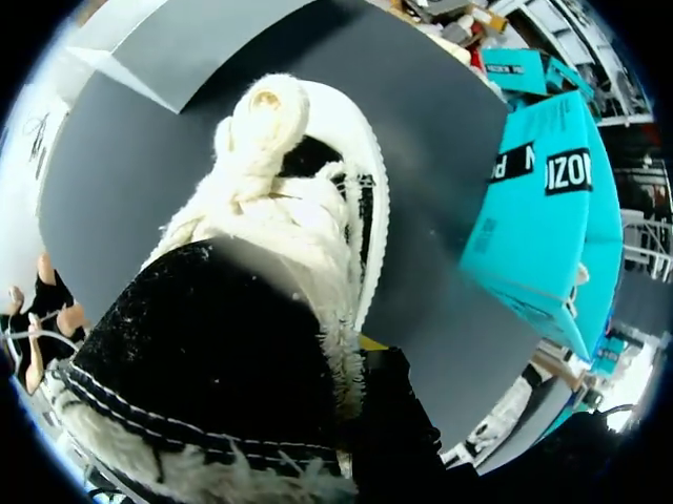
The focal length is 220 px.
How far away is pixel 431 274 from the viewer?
0.24 m

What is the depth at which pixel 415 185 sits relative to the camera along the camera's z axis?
229 millimetres

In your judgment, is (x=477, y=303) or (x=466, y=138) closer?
(x=466, y=138)

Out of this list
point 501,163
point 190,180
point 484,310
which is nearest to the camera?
point 190,180

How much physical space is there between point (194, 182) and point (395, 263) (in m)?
0.24

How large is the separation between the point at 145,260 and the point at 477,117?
1.579 ft

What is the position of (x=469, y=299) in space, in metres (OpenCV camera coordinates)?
(0.182, 0.069, 0.260)

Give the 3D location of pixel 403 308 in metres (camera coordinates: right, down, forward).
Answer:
(0.078, 0.068, 0.245)

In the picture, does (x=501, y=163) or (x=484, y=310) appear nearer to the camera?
(x=501, y=163)

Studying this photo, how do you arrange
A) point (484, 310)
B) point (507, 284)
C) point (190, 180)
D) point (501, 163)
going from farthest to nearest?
point (484, 310) > point (501, 163) > point (190, 180) > point (507, 284)

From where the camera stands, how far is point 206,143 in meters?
0.19

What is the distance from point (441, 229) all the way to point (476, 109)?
19.8 centimetres

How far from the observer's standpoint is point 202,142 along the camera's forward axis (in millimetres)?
191

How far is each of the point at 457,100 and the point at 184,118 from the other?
0.35 m

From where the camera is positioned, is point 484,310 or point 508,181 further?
point 484,310

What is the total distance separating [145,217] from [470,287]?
0.42 m

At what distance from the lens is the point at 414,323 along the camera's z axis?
251 mm

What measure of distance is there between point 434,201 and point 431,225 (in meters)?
0.03

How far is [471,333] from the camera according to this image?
0.27 metres

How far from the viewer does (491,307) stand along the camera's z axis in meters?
0.27

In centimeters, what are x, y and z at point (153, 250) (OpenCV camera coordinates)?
(-21.5, 0.1, 19.6)

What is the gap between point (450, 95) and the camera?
0.22m

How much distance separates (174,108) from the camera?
0.551 feet
